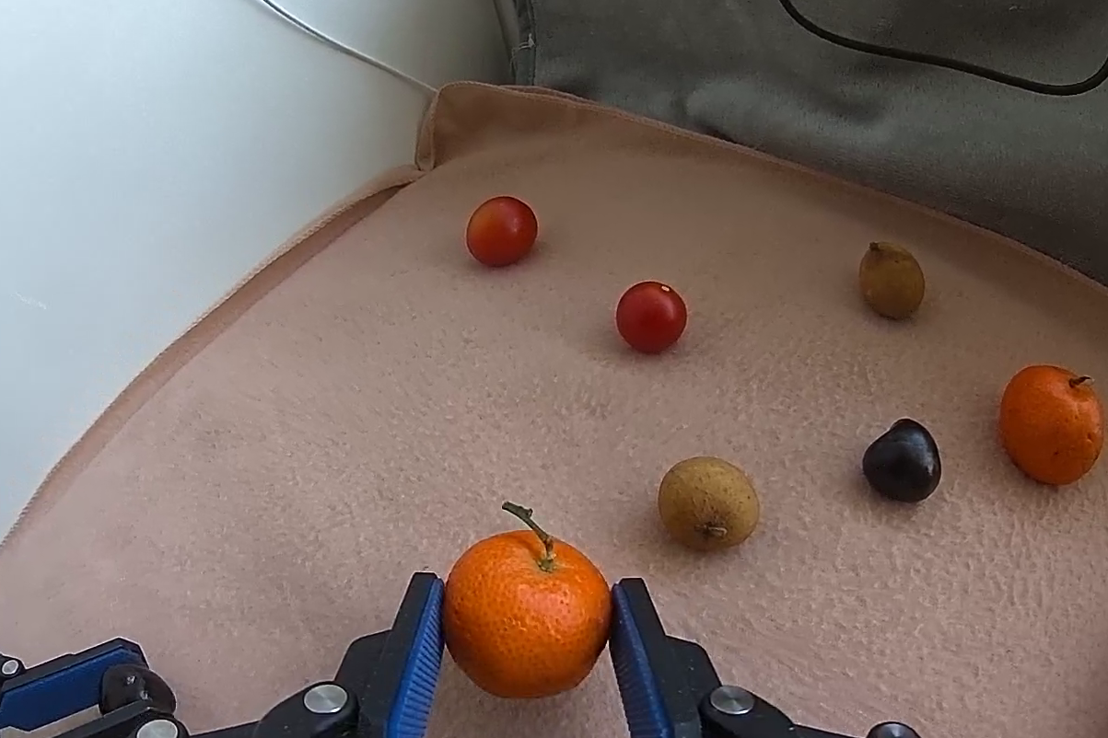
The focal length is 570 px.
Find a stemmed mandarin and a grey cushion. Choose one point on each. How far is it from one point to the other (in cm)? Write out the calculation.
Stemmed mandarin: at (529, 625), depth ~ 10.5 cm
Grey cushion: at (717, 5), depth ~ 20.5 cm
Gap in the image plane ~ 27.0 cm
Depth gap = 20.5 - 10.5 = 10.0 cm
Total distance = sqrt(gap in the image plane**2 + depth gap**2) = sqrt(27.0**2 + 10.0**2) = 28.8 cm
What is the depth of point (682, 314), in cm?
18.8
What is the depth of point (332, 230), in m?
0.303
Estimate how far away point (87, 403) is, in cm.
23.9
